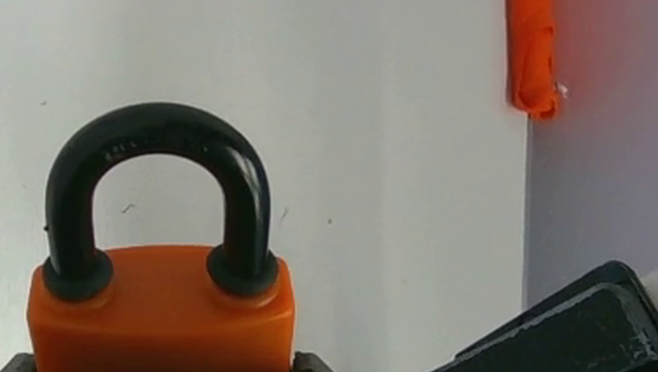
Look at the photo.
Q1. is the point at (501, 133) closer than 200 cm to the camera
(yes/no)
A1. yes

Q2. is the point at (463, 34) closer than 200 cm to the camera
(yes/no)
A2. yes

Q3. is the point at (552, 175) closer than 200 cm to the camera
(yes/no)
A3. yes

Q4. is the point at (623, 350) closer than 8 cm to the camera
(yes/no)
A4. no

Q5. is the point at (437, 315) closer than 100 cm to the camera
(yes/no)
A5. yes

Q6. is the point at (493, 282) closer than 110 cm to the camera
(yes/no)
A6. yes

Q7. Distance of the point at (623, 350) relative to the point at (493, 282)?
A7. It's about 62.6 cm.

